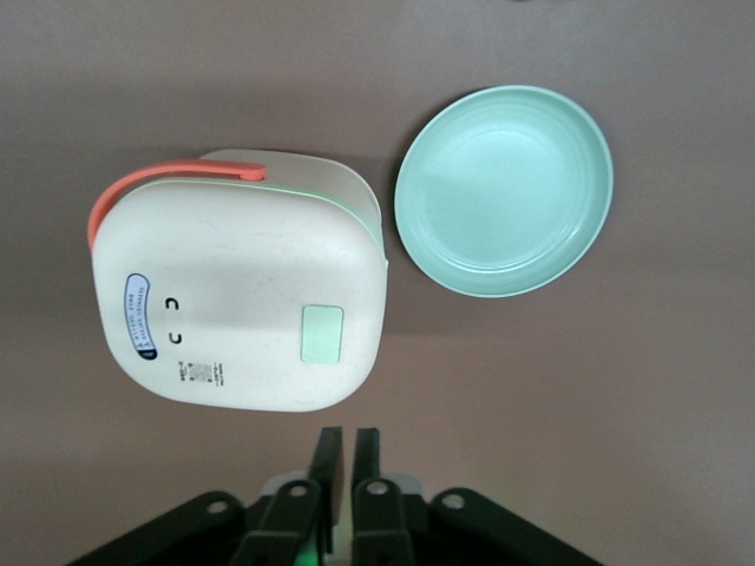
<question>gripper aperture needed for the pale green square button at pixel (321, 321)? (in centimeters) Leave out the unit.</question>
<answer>2.5</answer>
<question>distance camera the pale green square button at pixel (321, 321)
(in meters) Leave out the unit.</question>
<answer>0.287</answer>
